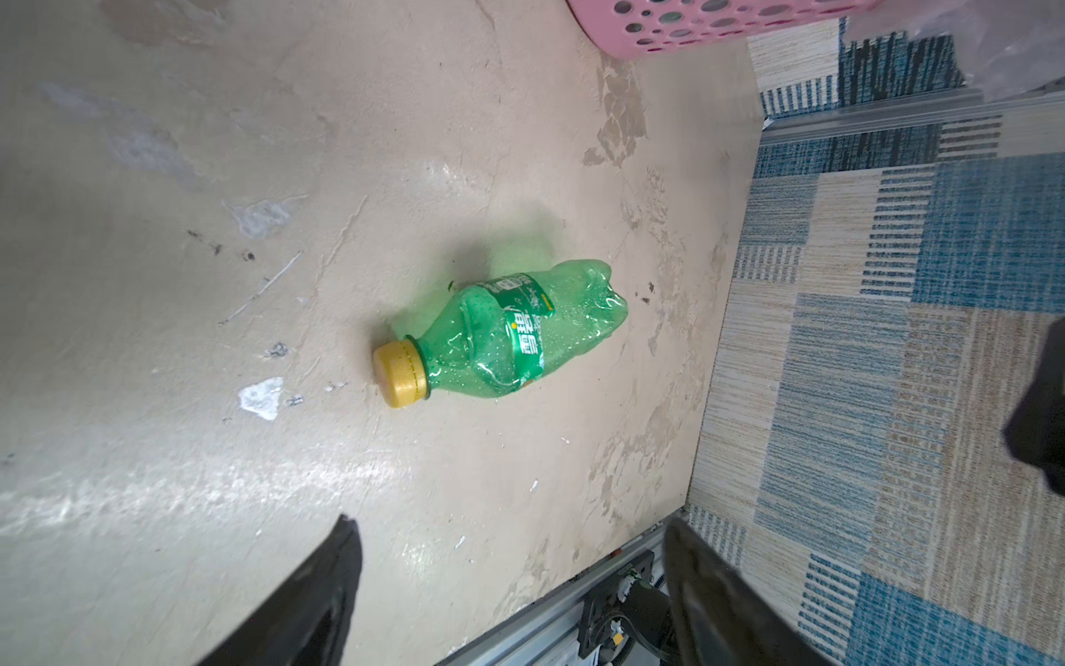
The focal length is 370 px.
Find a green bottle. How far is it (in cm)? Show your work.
Location: (516, 324)
Endpoints: (474, 284), (521, 386)
Size in the image = sqrt((521 - 474)^2 + (386 - 284)^2) = 112 px
Real size ≈ 5.7 cm
Depth = focal length * real size / size in the image = 370 * 5.7 / 112 = 18.8 cm
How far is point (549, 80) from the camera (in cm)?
25.7
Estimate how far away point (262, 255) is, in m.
0.15
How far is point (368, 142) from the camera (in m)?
0.17
